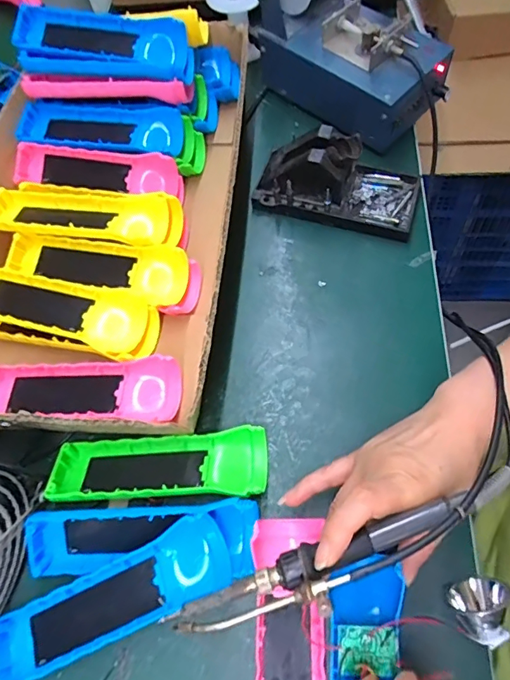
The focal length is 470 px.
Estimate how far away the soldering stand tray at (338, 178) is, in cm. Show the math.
Opposite edges: (266, 164), (418, 198)
Physical size ≈ 15.1 cm
Apparent size = √((418 - 266)² + (198 - 164)²) = 156 px
Distance from the camera = focal length · physical size / apparent size = 470 · 15.1 / 156 = 45.5 cm
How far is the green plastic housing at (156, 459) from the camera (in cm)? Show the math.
Opposite edges: (52, 467), (268, 461)
Physical size ≈ 16.2 cm
Apparent size = √((268 - 52)² + (467 - 461)²) = 216 px
Distance from the camera = focal length · physical size / apparent size = 470 · 16.2 / 216 = 35.2 cm
